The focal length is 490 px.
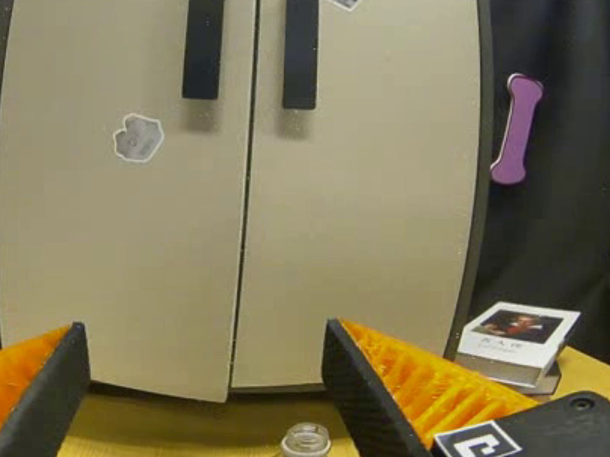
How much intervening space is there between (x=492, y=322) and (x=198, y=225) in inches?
20.08

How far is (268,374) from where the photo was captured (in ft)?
1.53

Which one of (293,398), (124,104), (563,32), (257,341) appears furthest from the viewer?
(563,32)

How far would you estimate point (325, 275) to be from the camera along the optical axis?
452mm

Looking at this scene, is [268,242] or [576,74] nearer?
[268,242]

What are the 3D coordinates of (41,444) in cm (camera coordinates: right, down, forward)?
(-5.9, 6.6, 9.7)

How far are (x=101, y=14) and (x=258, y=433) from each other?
604mm

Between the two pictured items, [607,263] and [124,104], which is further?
[607,263]

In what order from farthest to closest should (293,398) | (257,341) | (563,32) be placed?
(563,32)
(293,398)
(257,341)

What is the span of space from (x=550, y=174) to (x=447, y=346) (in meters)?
0.76

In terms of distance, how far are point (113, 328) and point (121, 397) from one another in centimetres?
29.9

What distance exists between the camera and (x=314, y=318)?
0.46 meters

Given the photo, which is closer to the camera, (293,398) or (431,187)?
(431,187)

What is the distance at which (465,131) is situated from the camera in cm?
45.7

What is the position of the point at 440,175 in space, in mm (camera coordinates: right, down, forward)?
(131, -52, 457)

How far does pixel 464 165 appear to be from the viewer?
0.47 metres

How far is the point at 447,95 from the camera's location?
43.9cm

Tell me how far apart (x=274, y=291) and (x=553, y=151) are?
91.4cm

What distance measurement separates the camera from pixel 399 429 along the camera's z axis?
0.331ft

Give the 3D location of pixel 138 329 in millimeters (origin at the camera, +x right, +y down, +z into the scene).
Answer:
(-148, 112, 428)

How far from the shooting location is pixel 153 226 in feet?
1.33

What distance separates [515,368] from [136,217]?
49.2 cm

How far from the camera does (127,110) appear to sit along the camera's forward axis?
378 millimetres
